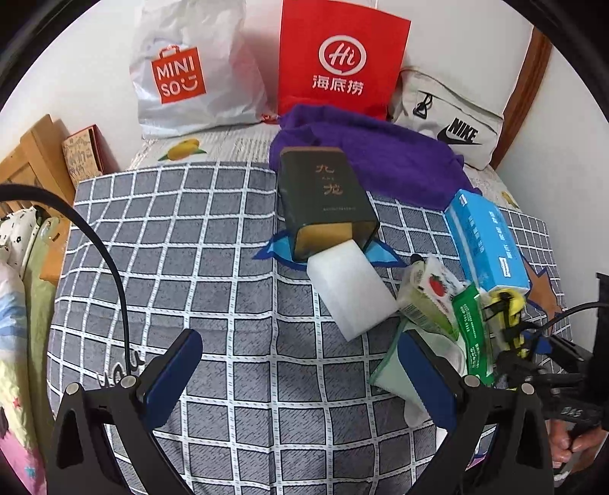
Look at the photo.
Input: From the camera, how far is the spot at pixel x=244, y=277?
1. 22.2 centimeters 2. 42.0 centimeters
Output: 1
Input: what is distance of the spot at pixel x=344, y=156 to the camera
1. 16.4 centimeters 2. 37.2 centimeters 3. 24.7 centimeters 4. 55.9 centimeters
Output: 3
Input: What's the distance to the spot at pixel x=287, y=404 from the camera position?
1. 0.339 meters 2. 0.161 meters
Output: 2
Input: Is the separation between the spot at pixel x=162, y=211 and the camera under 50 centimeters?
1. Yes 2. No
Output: 1
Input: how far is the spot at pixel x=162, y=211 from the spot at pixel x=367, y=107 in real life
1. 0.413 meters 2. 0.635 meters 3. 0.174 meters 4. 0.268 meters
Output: 1
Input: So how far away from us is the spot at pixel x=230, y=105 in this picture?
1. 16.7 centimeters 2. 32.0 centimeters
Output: 2
